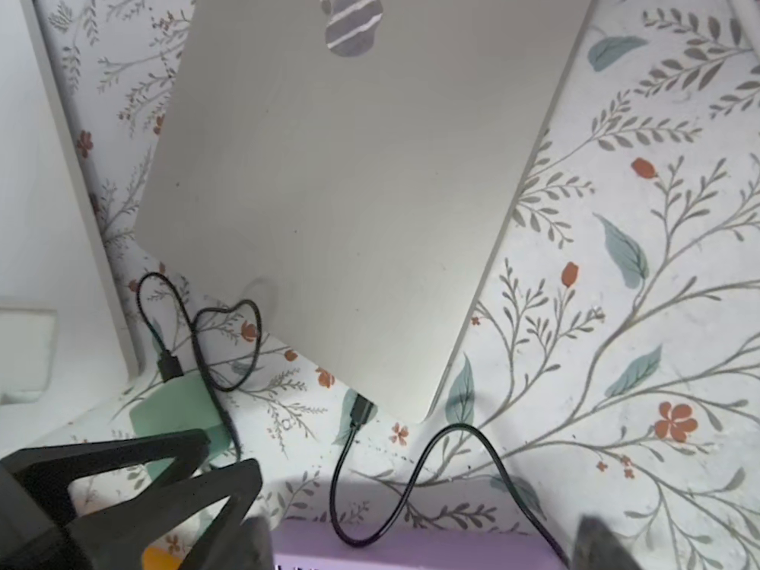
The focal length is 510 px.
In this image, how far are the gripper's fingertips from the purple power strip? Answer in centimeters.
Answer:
15 cm
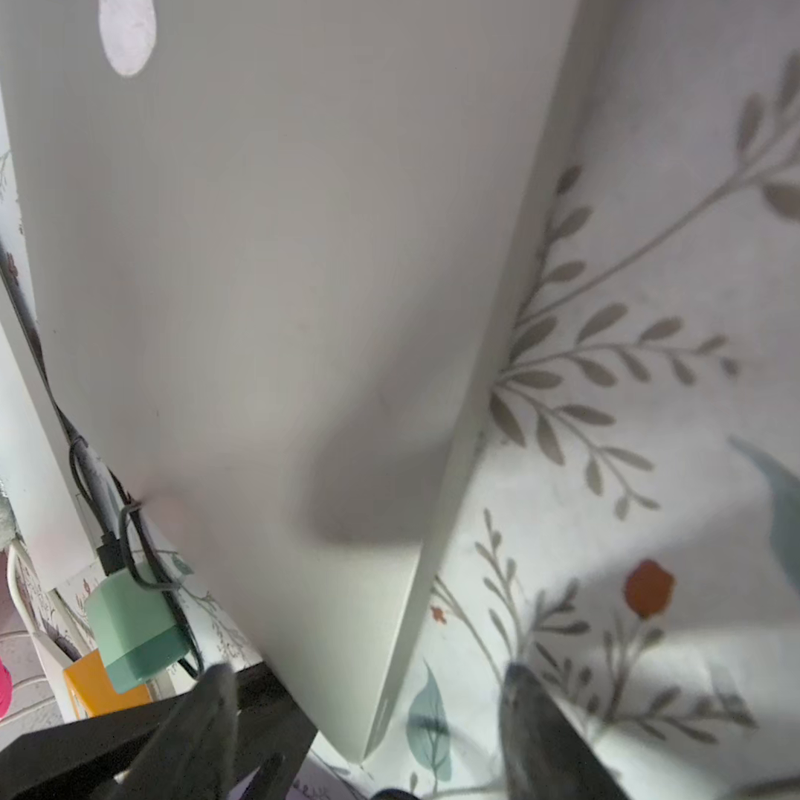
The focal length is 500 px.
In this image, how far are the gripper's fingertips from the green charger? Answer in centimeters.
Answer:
17 cm
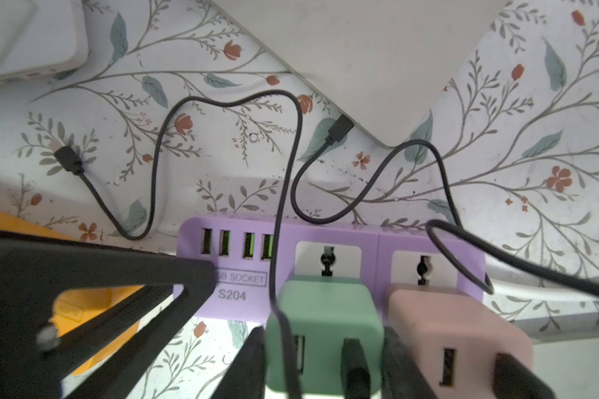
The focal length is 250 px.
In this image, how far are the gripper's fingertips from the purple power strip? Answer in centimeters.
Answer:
5 cm
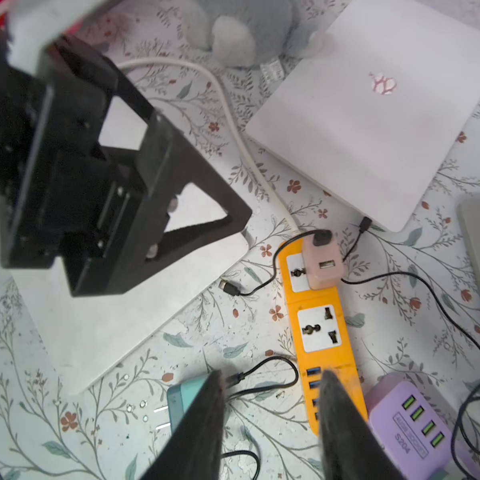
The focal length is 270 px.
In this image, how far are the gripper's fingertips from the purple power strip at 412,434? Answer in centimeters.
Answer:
19 cm
